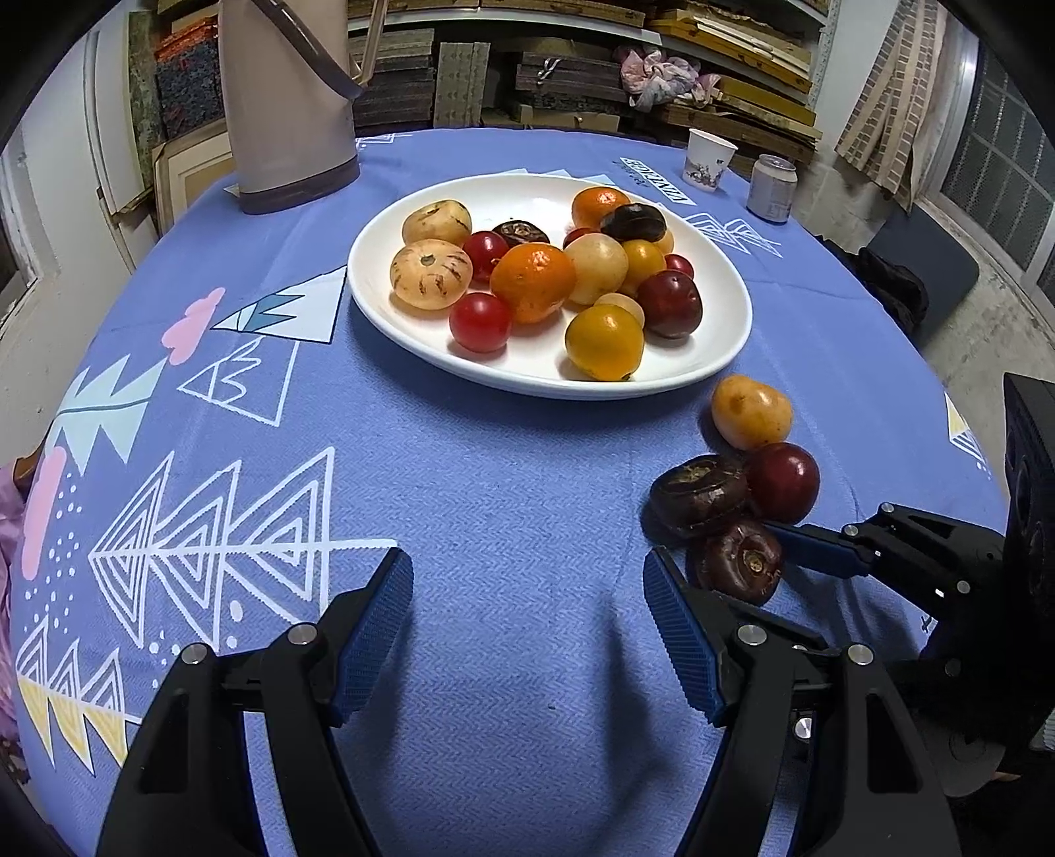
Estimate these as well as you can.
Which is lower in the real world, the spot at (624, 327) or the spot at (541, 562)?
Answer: the spot at (541, 562)
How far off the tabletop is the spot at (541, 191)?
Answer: 2.5 cm
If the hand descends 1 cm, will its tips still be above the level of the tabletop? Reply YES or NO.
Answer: YES
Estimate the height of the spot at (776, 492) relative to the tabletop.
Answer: 2.5 cm
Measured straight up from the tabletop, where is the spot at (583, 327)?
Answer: 3.7 cm
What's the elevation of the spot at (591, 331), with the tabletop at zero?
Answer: 3.7 cm
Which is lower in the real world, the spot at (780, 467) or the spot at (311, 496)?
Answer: the spot at (311, 496)
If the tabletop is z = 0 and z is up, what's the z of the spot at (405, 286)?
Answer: 2.9 cm
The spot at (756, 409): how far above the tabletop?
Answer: 3.1 cm
